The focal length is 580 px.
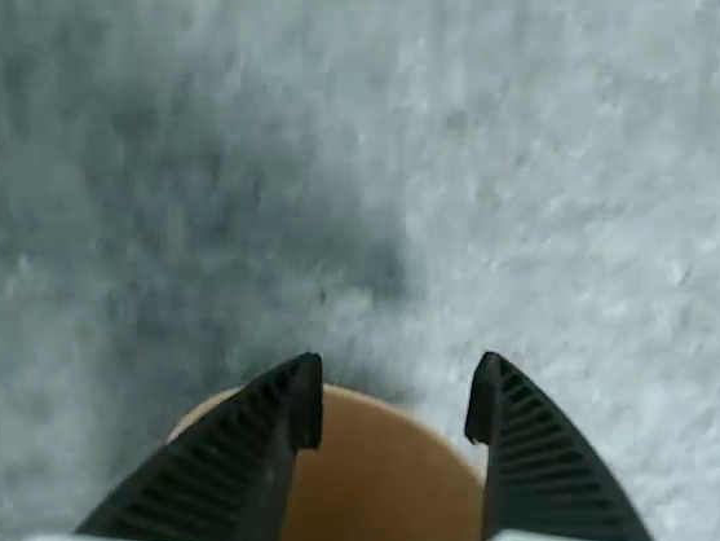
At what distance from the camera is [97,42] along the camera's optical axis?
129mm

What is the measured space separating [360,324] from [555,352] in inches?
1.97

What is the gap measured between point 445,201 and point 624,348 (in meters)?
0.06

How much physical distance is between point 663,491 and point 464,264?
8.4 centimetres

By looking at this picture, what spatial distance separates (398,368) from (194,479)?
0.07 metres

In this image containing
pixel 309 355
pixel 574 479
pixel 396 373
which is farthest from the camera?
pixel 396 373

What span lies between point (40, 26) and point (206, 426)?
9.6cm

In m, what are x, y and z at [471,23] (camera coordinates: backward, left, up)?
(-0.129, -0.025, 0.055)

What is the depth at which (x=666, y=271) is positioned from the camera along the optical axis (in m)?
0.14

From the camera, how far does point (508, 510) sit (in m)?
0.08

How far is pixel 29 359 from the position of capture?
0.482ft

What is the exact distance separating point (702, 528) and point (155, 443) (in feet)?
0.49

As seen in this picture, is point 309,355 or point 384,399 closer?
point 309,355

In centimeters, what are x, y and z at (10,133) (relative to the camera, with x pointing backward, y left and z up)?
(-13.4, 8.0, 3.1)

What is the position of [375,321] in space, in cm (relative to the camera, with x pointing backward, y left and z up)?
(-14.5, -0.4, -1.3)

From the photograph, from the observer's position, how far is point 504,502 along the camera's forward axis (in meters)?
0.09

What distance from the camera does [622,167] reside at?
137 mm

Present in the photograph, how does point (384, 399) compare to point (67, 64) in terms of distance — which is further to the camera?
point (384, 399)

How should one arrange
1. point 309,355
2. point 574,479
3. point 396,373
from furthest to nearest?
point 396,373 > point 309,355 > point 574,479

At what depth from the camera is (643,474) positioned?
0.515 feet

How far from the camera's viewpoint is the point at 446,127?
0.13 meters

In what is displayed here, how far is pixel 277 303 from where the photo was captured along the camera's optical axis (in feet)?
0.47
